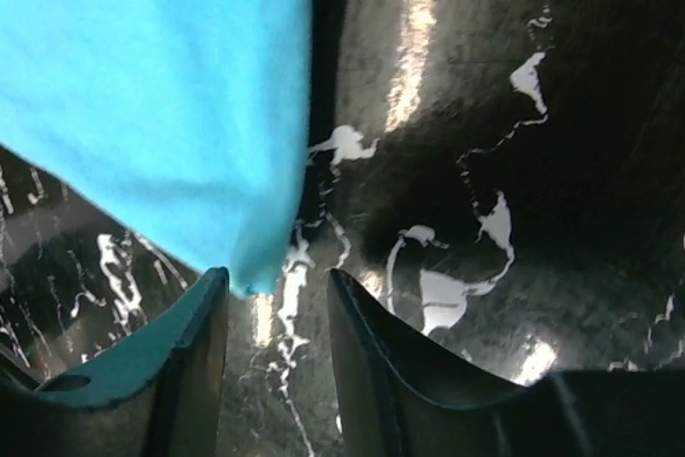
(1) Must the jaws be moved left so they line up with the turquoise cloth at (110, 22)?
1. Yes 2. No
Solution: 1. Yes
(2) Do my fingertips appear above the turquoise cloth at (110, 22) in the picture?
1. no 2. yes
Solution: 1. no
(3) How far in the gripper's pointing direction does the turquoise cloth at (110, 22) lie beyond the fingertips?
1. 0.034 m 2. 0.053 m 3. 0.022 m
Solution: 2. 0.053 m
